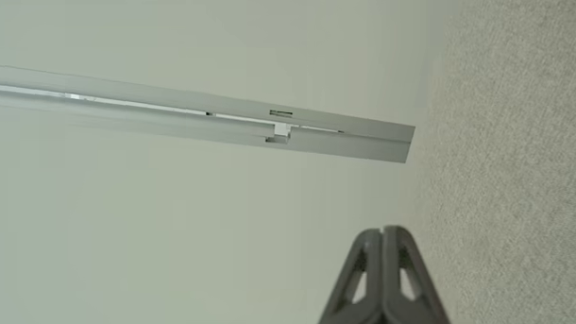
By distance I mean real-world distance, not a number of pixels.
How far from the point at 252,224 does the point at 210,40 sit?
33.3 cm

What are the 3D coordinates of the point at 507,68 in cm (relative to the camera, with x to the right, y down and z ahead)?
(12.0, -5.2, 24.6)

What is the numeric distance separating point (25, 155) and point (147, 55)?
0.27 meters

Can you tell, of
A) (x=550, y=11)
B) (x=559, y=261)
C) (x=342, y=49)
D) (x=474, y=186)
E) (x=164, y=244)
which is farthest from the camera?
(x=164, y=244)

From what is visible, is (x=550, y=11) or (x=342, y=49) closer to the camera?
(x=550, y=11)

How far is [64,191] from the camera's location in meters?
0.85

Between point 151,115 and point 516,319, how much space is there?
676 mm

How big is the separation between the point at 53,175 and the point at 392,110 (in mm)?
571

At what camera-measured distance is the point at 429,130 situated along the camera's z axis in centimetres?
37.4

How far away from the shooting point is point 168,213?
2.860 feet

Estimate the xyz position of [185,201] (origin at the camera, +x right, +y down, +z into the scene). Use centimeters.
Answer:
(-17.7, 7.1, 85.8)

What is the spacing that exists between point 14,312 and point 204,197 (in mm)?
484

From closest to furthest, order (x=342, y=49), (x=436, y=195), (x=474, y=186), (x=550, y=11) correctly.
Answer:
(x=550, y=11), (x=474, y=186), (x=436, y=195), (x=342, y=49)

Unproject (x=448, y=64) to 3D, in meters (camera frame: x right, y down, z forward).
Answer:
(0.122, -0.075, 0.349)

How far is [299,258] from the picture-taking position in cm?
91.3

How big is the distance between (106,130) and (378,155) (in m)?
0.44

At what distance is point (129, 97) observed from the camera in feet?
2.53

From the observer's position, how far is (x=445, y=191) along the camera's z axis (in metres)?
0.31

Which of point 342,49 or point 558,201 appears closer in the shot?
point 558,201

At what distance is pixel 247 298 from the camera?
0.97 metres

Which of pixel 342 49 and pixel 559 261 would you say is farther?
pixel 342 49

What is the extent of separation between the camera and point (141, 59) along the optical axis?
74.1 cm

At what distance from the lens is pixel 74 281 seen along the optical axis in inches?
37.54
